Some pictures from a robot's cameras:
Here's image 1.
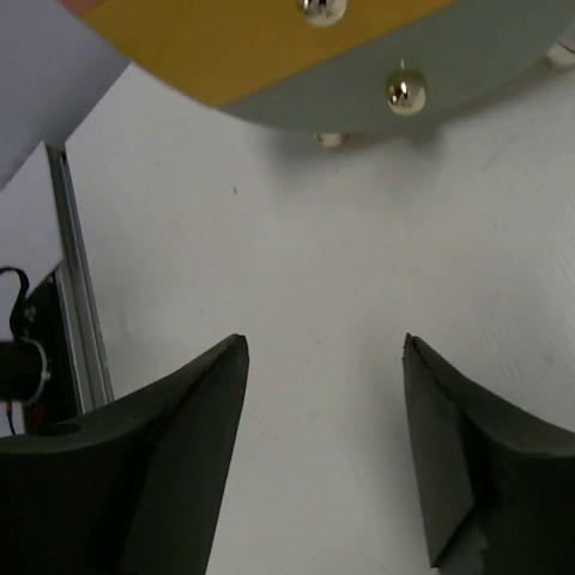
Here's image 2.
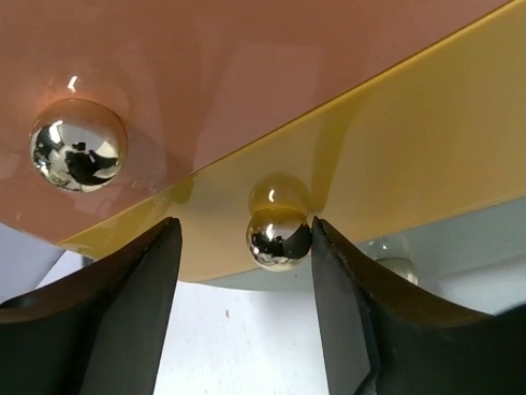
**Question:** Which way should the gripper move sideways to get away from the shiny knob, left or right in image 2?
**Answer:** right

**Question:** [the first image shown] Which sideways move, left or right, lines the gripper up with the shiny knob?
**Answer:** right

